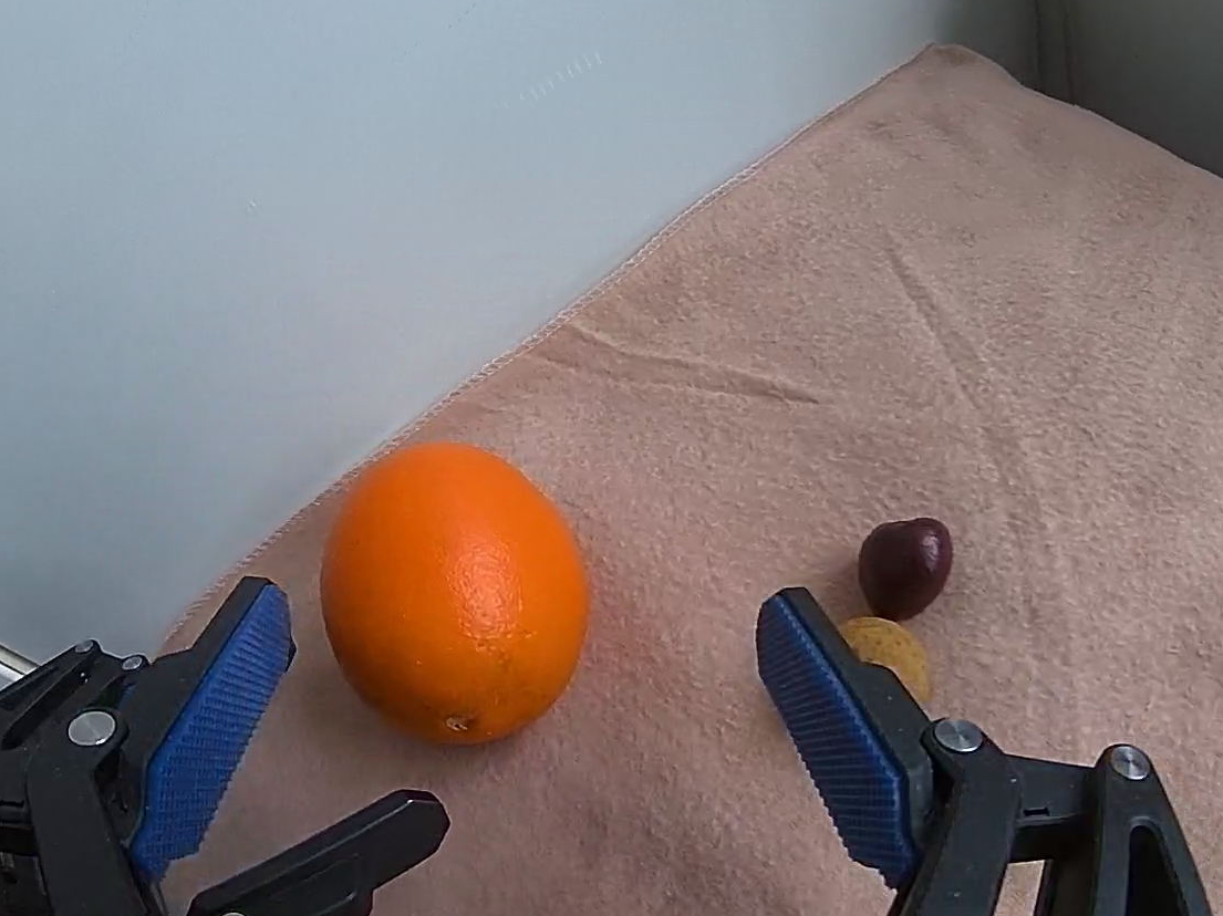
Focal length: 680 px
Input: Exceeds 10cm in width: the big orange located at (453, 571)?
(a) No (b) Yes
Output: a
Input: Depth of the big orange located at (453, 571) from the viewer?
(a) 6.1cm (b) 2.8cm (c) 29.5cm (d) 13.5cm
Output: d
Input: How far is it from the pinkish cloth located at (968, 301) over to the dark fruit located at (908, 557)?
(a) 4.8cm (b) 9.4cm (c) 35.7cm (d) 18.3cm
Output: b
